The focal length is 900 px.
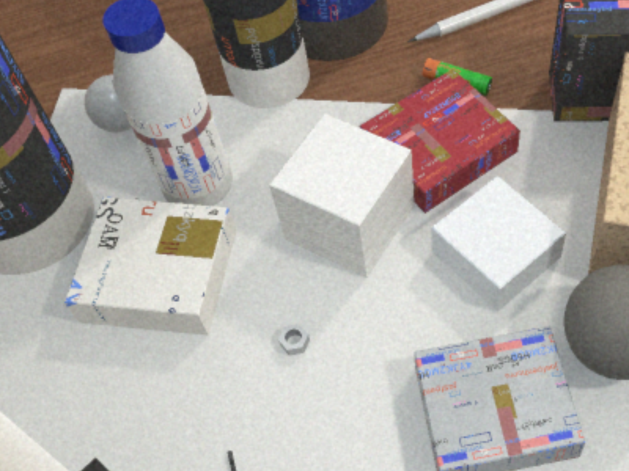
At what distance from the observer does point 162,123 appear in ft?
1.795

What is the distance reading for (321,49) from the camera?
0.679 m

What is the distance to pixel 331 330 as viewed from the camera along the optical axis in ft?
1.848

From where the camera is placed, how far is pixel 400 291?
57.2 cm

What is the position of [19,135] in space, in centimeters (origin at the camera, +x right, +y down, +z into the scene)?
(-16.4, -5.6, 53.4)

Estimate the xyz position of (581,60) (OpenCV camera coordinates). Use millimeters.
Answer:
(173, -115, 575)

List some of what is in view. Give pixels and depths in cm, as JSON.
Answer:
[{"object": "ball", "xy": [621, 322], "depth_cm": 47.3}]

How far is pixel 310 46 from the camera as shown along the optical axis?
67.9cm

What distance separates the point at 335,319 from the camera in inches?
22.33

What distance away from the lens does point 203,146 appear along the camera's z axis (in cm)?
57.9

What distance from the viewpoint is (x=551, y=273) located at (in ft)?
1.853
